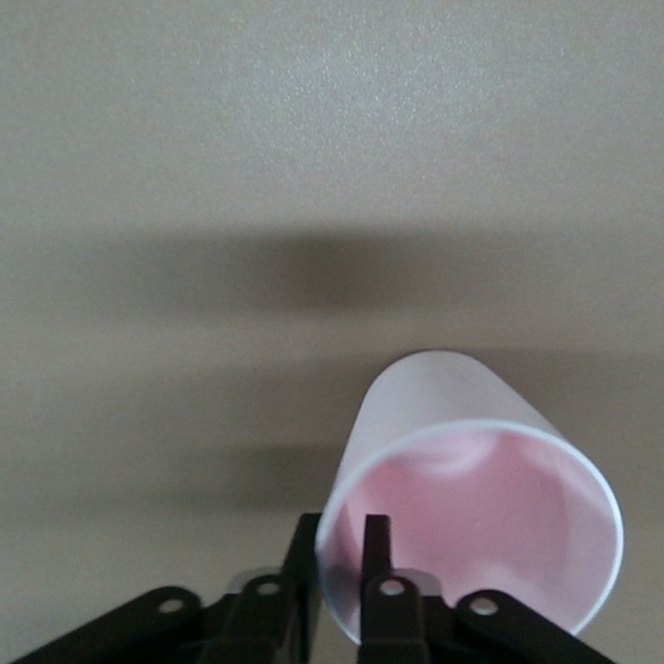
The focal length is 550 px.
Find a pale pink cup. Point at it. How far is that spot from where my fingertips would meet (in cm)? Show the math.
Where the fingertips would meet: at (343, 548), depth ≈ 16.4 cm
Pale pink cup: at (496, 506), depth ≈ 18.2 cm
Ahead = object depth - fingertip depth = 18.2 - 16.4 = 1.8 cm
Right of the fingertips ≈ 5.0 cm
Down from the fingertips ≈ -0.8 cm
Distance = √(ahead² + right² + down²) = √(1.8² + 5.0² + (-0.8)²) = 5.4 cm
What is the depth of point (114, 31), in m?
0.168
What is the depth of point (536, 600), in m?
0.147
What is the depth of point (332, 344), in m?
0.202
